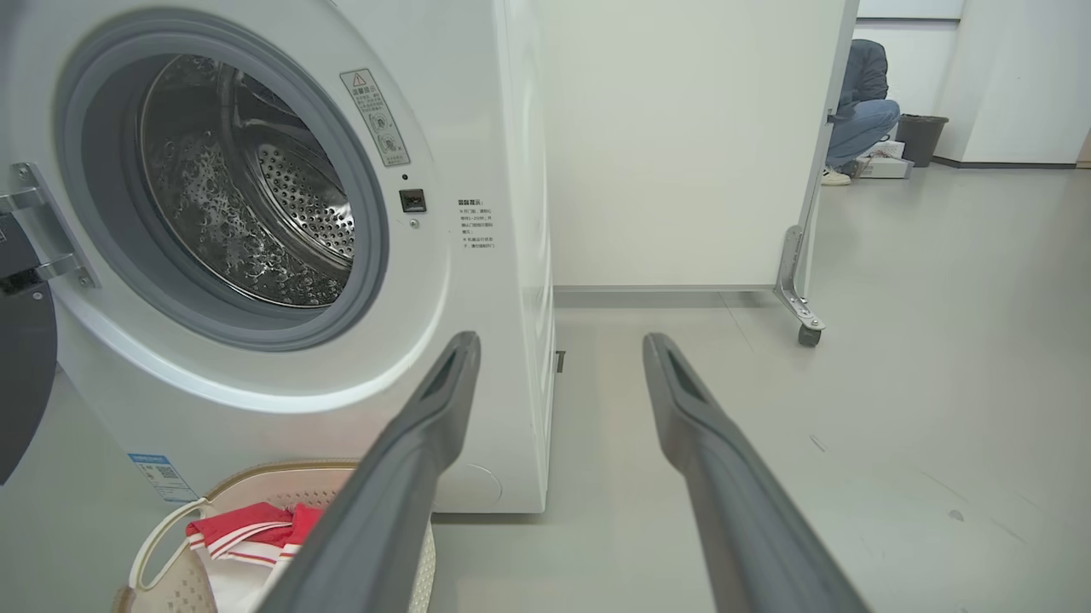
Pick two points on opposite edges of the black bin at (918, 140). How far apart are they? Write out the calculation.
True span ≈ 24.1 cm
Endpoints: (913, 162), (925, 116)
Apparent span = √((925 - 913)² + (162 - 116)²) = 48 px
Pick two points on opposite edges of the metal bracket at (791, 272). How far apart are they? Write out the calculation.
True span ≈ 18.4 cm
Endpoints: (784, 241), (803, 325)
Apparent span = √((803 - 784)² + (325 - 241)²) = 86 px
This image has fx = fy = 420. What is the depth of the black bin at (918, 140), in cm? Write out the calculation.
Depth = focal length × true span / apparent span = 420 × 24.1 / 48 = 210.9 cm
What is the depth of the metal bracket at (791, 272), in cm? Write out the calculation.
Depth = focal length × true span / apparent span = 420 × 18.4 / 86 = 89.9 cm
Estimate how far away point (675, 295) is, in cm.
104.4
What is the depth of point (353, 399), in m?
0.425
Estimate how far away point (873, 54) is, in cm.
181.6
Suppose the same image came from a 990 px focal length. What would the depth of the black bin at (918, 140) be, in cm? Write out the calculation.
Depth = focal length × true span / apparent span = 990 × 24.1 / 48 = 497.1 cm
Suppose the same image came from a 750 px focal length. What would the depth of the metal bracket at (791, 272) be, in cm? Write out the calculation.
Depth = focal length × true span / apparent span = 750 × 18.4 / 86 = 160.5 cm
